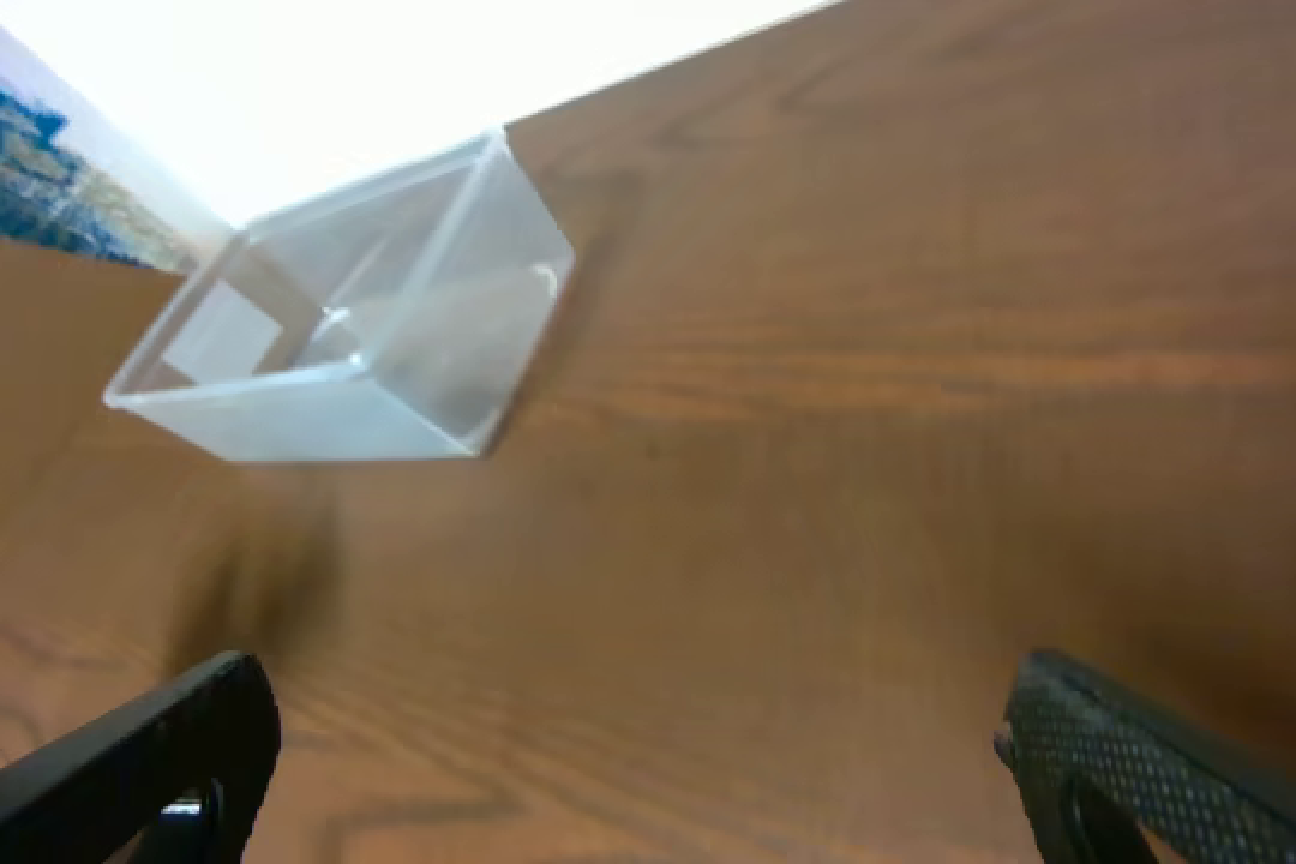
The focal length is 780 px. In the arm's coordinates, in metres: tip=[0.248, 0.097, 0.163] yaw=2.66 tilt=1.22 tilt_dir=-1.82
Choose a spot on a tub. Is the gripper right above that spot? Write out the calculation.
Tub: pixel (322, 409)
Going straight down, the gripper lands: below the picture
Gap right in the picture ≈ -0.258 m
Gap up in the picture ≈ 0.251 m
Picture right, in the arm's axes = (cos(yaw), sin(yaw)) = (cos(2.66), sin(2.66)) = (-0.886, 0.463)
Picture up, in the arm's axes = (-sin(yaw), cos(yaw)) = (-0.463, -0.886)
Move = gap right · picture right + gap up · picture up = -0.258 · (-0.886, 0.463) + 0.251 · (-0.463, -0.886) = (0.112, -0.342) m
Target = tip + move = (0.248, 0.097) + (0.112, -0.342) = (0.360, -0.245) m
Distance to move = √(0.112² + (-0.342)²) = 0.360 m
Lined up (within 0.02 m)? 0.360 ≥ 0.02, so no
